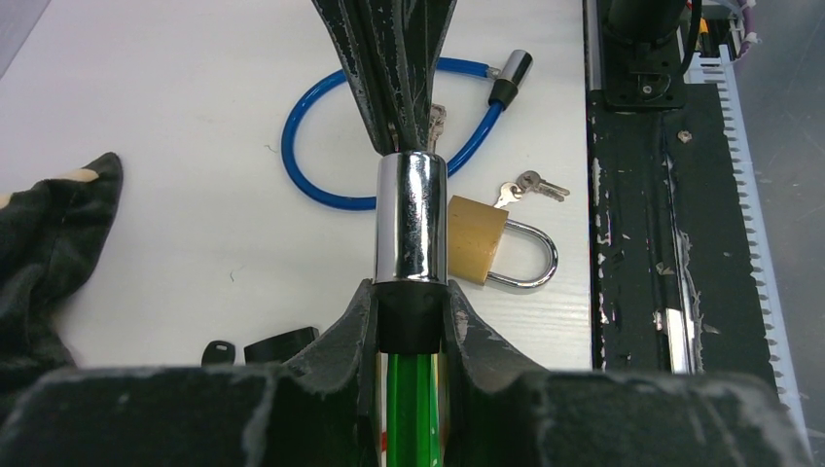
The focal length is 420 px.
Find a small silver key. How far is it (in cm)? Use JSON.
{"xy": [531, 182], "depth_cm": 37.3}
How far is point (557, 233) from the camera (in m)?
0.354
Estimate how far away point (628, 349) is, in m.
0.311
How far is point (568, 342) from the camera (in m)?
0.319
